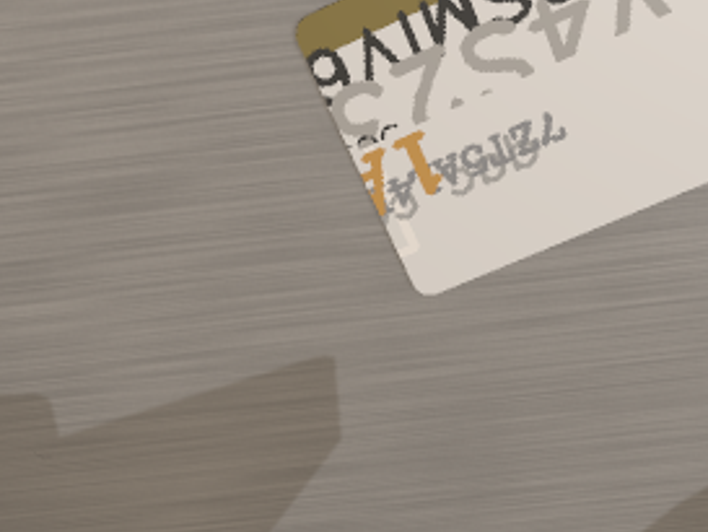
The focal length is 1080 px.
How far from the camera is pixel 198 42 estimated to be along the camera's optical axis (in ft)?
0.562

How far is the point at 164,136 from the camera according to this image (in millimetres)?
178

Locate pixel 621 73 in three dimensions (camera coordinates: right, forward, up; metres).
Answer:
(0.043, 0.176, 0.031)

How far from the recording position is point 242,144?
0.587 feet

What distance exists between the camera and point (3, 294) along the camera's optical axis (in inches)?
7.44

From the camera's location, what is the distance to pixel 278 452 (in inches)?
8.13

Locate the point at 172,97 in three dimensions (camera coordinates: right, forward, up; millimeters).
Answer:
(-29, 175, 27)

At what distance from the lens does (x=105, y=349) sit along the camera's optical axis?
0.195 meters

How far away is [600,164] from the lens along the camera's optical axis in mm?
183

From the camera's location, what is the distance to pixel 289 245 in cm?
18.7

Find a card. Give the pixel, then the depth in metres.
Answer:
[613, 45], 0.174 metres
